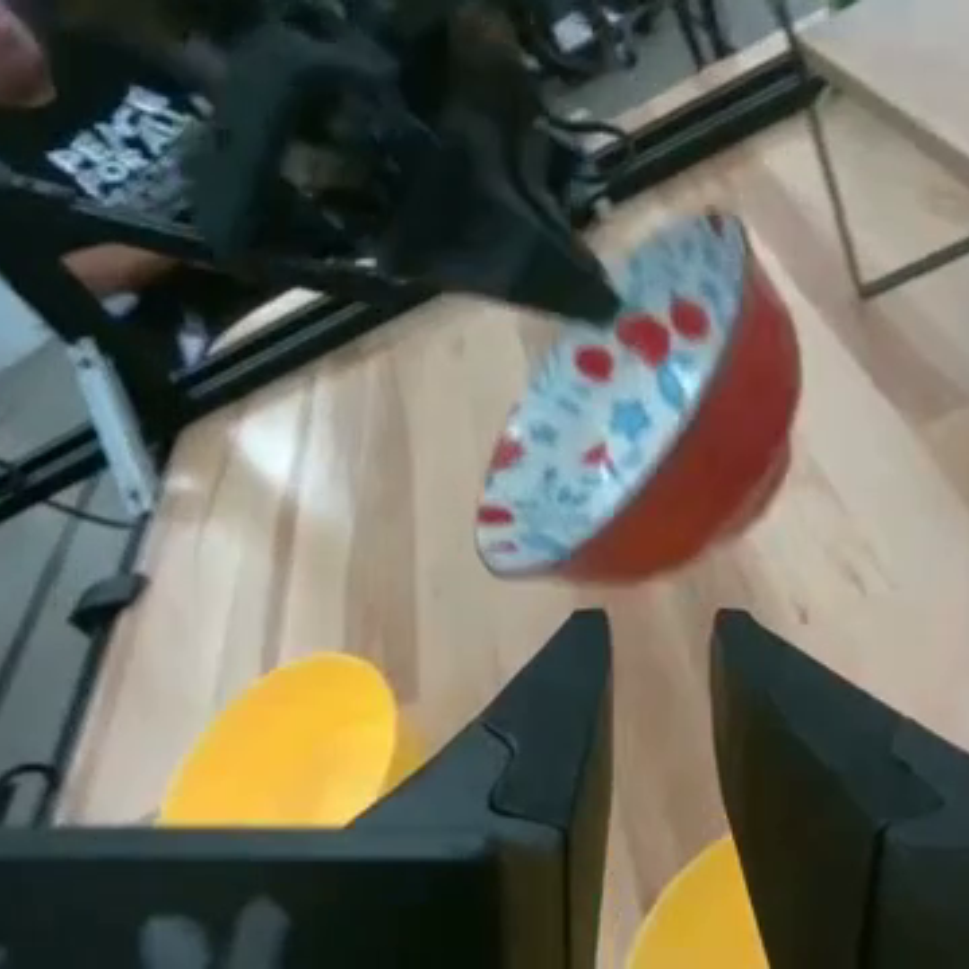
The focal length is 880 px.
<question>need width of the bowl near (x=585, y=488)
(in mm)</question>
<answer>About 101 mm</answer>
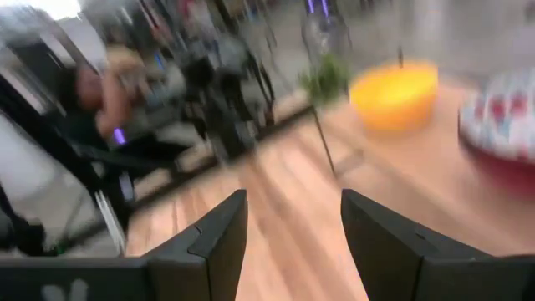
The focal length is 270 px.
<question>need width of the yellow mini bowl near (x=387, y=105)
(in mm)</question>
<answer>About 114 mm</answer>
